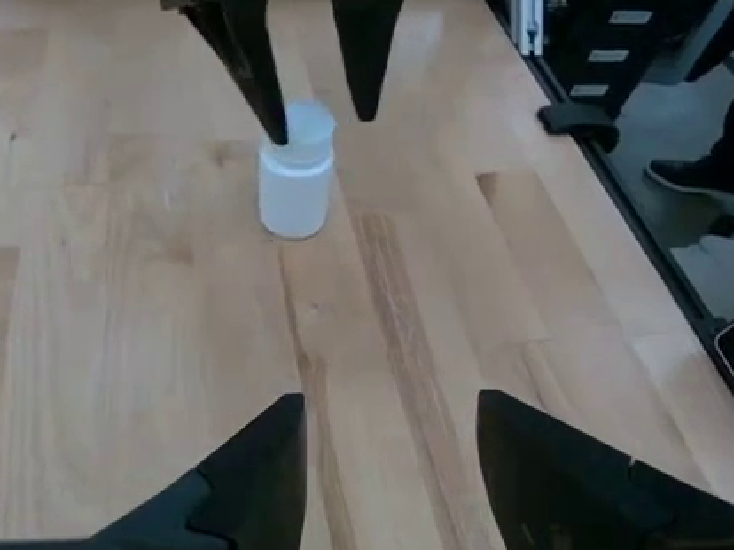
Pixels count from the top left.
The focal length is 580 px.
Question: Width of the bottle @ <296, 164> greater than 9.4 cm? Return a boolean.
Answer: false

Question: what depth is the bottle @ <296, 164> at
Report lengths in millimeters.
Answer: 298 mm

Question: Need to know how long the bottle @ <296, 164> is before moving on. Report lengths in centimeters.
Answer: 8 cm

